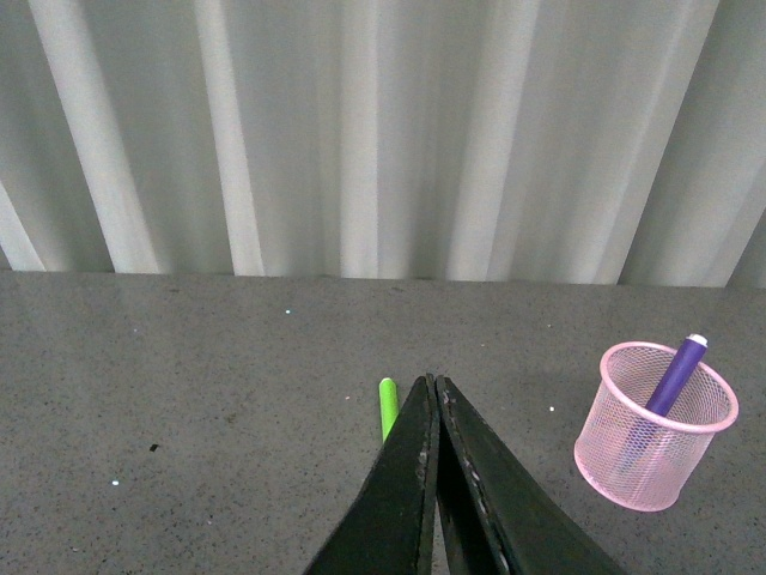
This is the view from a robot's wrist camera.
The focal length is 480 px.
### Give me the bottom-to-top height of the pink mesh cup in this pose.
0.097 meters

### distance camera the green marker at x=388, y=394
0.446 meters

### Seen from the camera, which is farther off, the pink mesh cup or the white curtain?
The white curtain

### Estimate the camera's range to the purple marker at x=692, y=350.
0.355 meters

